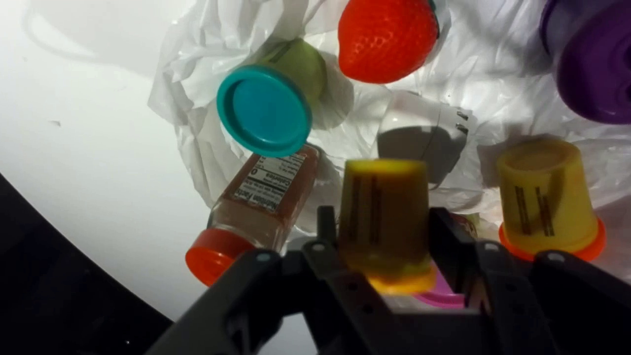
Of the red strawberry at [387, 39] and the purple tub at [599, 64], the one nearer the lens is the purple tub.
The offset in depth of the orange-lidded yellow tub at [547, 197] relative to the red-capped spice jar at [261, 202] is -3.2 cm.
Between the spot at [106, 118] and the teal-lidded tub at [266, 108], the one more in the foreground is the teal-lidded tub at [266, 108].
